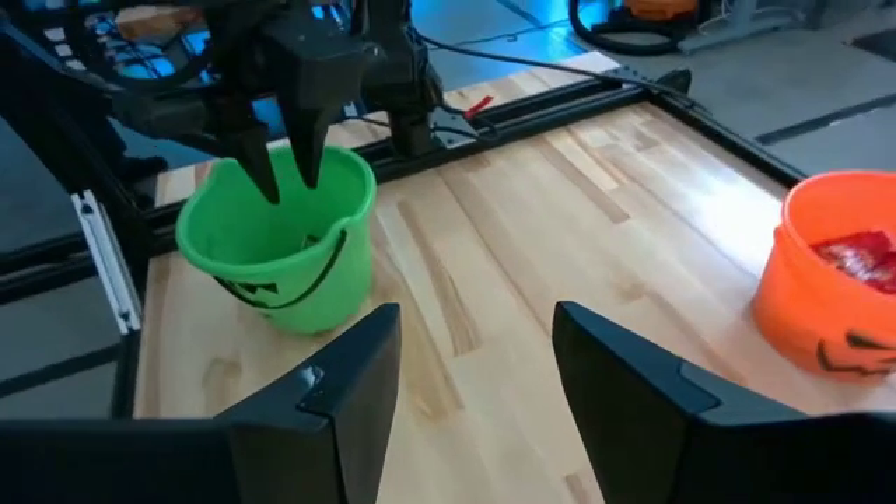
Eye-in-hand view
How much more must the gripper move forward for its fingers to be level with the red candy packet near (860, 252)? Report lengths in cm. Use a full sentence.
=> The forward offset of the red candy packet near (860, 252) from the gripper's fingertips along the tool axis is 25 cm.
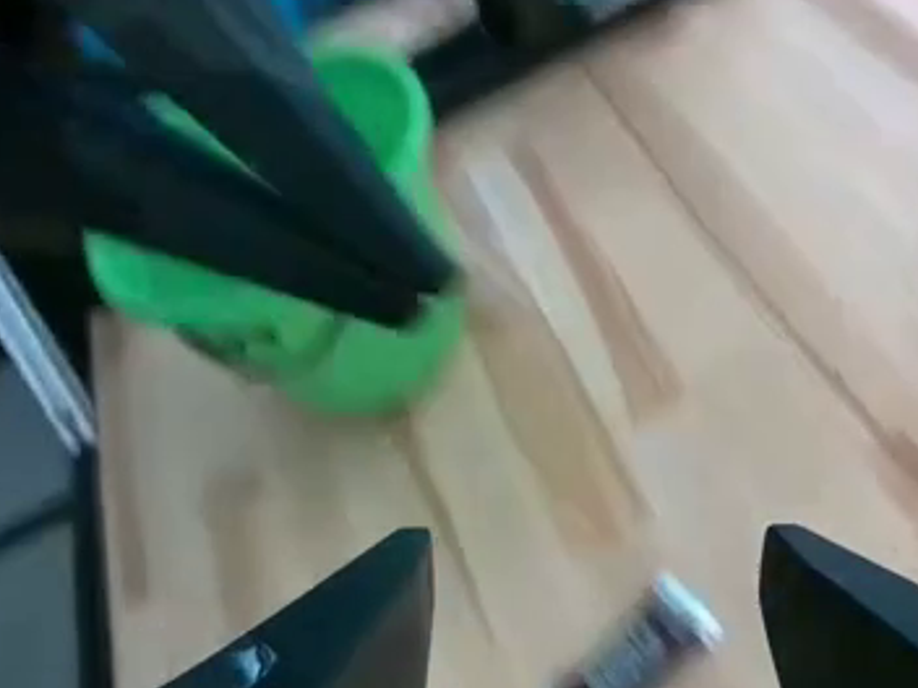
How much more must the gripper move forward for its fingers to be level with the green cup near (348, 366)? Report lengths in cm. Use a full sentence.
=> The forward offset of the green cup near (348, 366) from the gripper's fingertips along the tool axis is 29 cm.
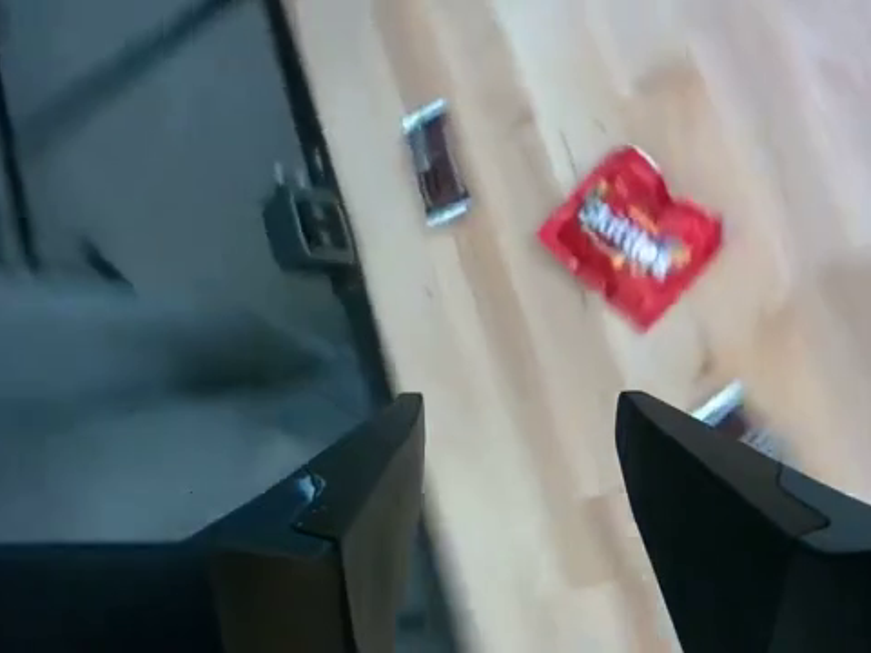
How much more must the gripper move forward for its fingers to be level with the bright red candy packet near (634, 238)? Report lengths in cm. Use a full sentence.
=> The forward offset of the bright red candy packet near (634, 238) from the gripper's fingertips along the tool axis is 21 cm.
